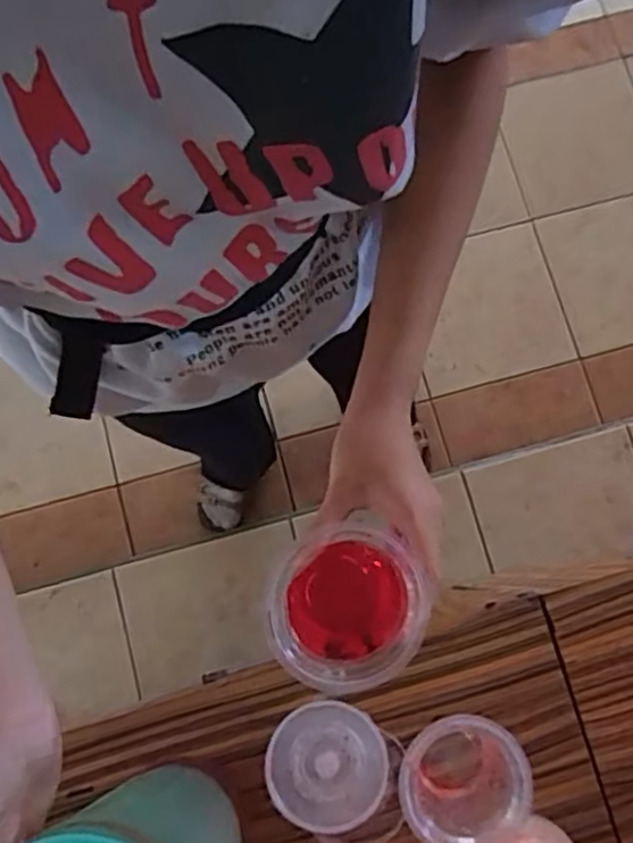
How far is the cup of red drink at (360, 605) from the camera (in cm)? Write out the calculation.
Opposite edges: (352, 516), (352, 694)
True span ≈ 10.6 cm
Apparent span = 694 − 516 = 178 px
Focal length ≈ 730 px
Depth = focal length × true span / apparent span = 730 × 10.6 / 178 = 43.5 cm
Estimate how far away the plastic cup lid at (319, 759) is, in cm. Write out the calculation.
Opposite edges: (327, 700), (327, 835)
True span ≈ 10.6 cm
Apparent span = 835 − 700 = 135 px
Depth = focal length × true span / apparent span = 730 × 10.6 / 135 = 57.3 cm
